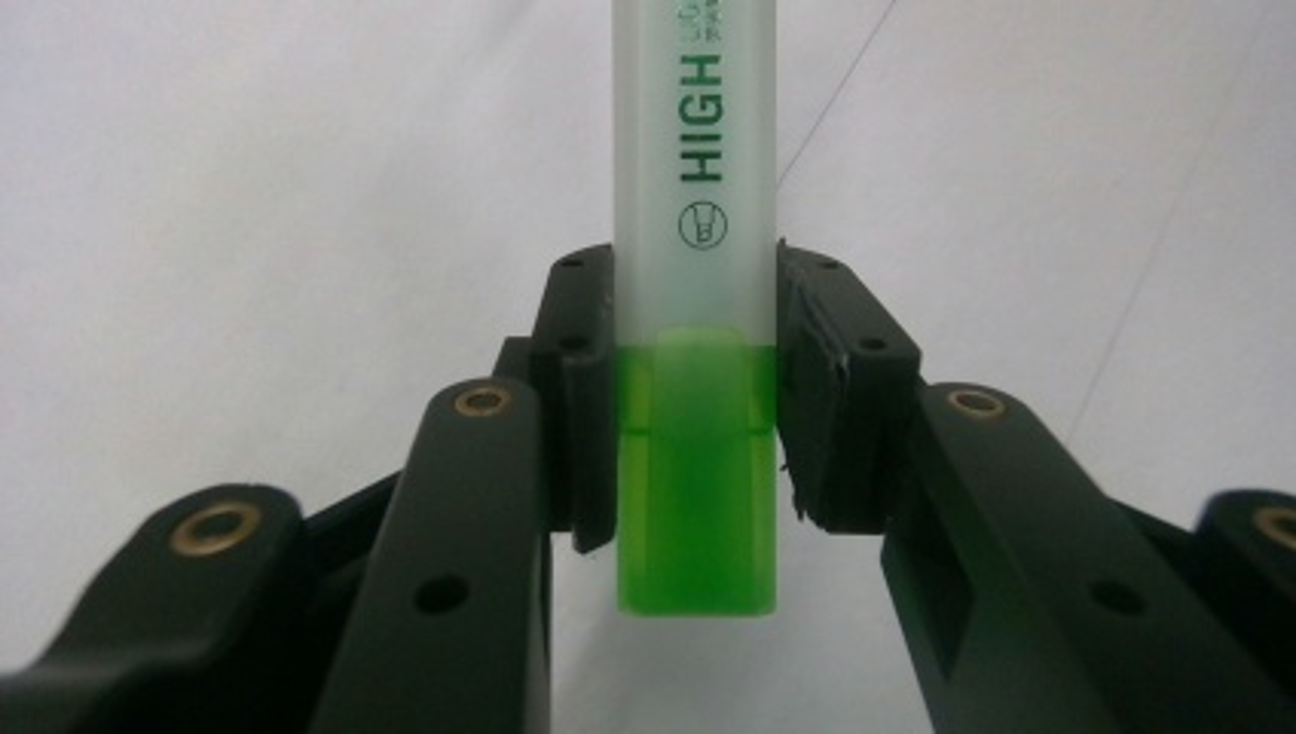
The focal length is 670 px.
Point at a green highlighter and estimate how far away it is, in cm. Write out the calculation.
Location: (695, 44)
Endpoints: (618, 307), (774, 307)
Size in the image = 774 - 618 = 156 px
Physical size ≈ 2.1 cm
Distance = focal length · physical size / size in the image = 670 · 2.1 / 156 = 9.0 cm
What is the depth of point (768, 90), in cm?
8.9
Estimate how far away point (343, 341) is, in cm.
16.3
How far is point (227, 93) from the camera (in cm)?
17.9
